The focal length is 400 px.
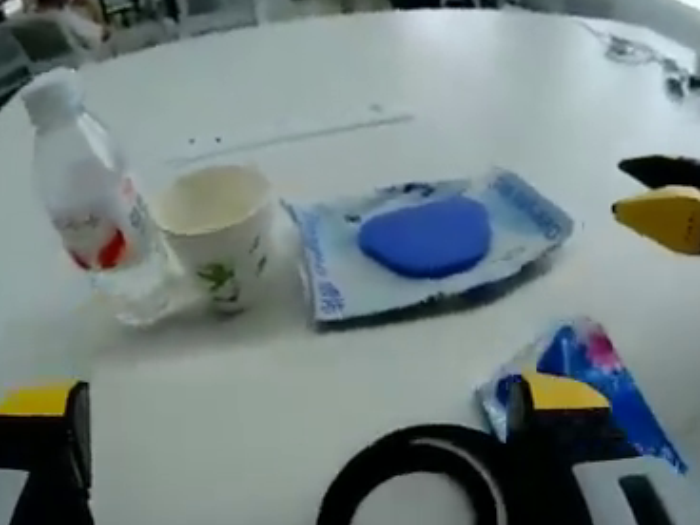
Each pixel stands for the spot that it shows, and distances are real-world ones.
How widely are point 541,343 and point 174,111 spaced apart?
52.3cm

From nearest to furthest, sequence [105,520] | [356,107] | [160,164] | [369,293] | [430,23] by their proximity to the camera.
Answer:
[105,520]
[369,293]
[160,164]
[356,107]
[430,23]

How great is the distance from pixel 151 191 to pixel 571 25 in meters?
1.23

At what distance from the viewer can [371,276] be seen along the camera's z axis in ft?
0.93

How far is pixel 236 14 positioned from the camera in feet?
5.80

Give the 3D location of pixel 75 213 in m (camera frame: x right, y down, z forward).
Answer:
(-0.143, -0.022, 0.175)

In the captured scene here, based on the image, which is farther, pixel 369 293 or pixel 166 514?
pixel 369 293

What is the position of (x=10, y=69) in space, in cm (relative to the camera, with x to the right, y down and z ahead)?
(-204.7, -113.4, 159.0)

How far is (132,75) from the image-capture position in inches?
24.98

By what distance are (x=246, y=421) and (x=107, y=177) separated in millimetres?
155

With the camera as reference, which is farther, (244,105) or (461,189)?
(244,105)

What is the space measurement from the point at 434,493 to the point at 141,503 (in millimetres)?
155

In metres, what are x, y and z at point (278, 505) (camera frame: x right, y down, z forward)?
(-0.031, 0.127, 0.181)

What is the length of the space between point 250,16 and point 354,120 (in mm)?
1840

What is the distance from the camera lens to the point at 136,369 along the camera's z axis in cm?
23.0

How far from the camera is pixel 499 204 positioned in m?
0.33

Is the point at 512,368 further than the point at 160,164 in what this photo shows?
No

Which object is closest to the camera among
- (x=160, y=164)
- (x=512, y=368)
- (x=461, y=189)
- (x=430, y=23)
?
(x=512, y=368)

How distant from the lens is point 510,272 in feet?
0.89

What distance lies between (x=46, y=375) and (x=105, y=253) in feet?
0.38

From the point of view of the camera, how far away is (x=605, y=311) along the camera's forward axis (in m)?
0.26

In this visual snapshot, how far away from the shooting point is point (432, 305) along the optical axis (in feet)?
0.90

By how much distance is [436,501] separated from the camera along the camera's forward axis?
183 mm
